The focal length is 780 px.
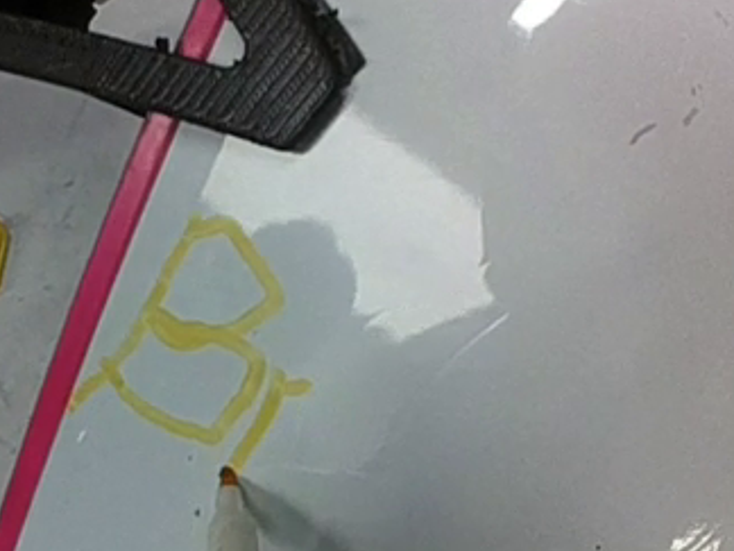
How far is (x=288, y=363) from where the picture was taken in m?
0.127

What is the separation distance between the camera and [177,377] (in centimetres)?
13.2

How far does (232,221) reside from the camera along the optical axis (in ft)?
0.417

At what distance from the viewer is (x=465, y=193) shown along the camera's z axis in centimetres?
11.9

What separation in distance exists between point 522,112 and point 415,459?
57 millimetres

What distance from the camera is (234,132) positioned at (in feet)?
0.391

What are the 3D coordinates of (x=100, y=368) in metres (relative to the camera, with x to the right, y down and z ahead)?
(-0.048, 0.017, 0.135)

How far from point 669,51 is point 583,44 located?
0.013 meters

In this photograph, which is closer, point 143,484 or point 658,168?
point 658,168

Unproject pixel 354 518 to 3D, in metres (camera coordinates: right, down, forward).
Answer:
(-0.002, 0.041, 0.127)

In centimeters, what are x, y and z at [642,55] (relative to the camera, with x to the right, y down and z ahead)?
(4.2, -3.3, 11.1)

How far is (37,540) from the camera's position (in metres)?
0.142

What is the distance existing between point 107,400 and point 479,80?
0.085 m

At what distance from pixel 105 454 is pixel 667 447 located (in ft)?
0.325

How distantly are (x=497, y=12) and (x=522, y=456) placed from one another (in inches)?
2.70

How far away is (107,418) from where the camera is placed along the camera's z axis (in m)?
0.136

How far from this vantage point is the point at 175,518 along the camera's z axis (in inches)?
5.30

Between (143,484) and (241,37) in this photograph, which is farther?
(143,484)

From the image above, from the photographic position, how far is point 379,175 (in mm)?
121

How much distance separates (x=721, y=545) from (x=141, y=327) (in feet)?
0.346
